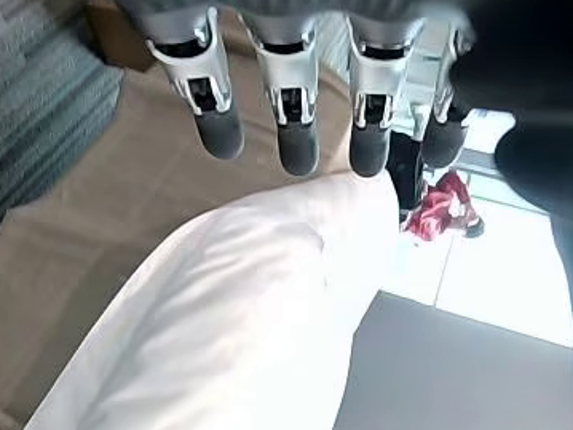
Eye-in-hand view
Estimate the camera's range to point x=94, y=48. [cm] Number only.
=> 98.6
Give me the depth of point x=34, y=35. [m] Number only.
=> 0.873
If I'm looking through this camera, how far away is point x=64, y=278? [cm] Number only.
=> 54.9
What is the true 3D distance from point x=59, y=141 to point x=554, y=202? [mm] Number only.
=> 991
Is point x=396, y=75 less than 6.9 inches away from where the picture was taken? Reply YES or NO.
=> YES
